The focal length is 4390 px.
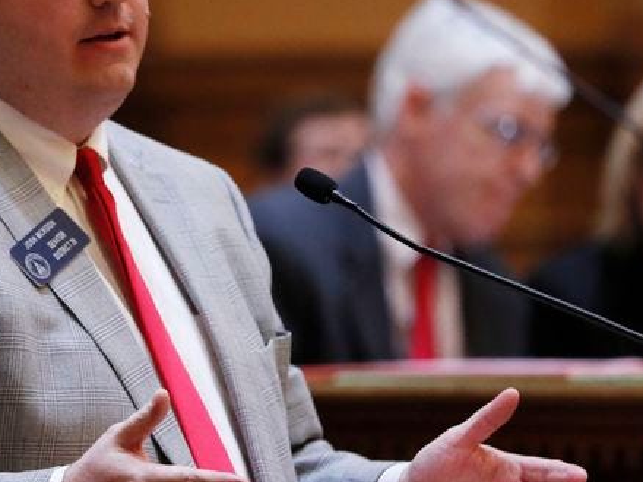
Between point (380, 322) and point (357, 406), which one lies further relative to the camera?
point (380, 322)

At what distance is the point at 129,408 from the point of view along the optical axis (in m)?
4.71

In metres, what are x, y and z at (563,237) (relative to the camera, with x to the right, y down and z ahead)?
(0.79, -0.01, 14.41)

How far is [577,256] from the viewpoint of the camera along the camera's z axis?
10037 mm

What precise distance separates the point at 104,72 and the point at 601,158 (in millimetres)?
9729

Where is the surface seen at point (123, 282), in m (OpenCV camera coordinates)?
(-0.23, 0.05, 5.02)

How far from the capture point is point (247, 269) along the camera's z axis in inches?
215

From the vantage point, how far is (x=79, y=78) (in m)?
4.94

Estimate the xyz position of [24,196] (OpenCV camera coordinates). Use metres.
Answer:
(-0.33, -0.05, 4.93)

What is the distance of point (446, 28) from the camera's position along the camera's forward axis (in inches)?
389

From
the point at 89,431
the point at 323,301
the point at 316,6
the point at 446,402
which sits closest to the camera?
the point at 89,431

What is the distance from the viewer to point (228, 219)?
5.52 meters

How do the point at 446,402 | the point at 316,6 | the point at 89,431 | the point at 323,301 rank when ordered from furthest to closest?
the point at 316,6, the point at 323,301, the point at 446,402, the point at 89,431

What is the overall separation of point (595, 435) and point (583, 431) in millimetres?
20

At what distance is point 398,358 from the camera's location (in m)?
8.87

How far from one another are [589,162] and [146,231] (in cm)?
936

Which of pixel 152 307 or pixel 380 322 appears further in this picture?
pixel 380 322

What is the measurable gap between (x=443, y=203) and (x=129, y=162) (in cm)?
407

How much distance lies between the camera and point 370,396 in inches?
282

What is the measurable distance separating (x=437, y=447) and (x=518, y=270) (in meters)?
9.54

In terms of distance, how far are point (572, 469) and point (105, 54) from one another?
0.77 metres

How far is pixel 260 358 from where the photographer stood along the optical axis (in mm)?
5196

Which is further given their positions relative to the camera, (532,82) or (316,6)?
(316,6)
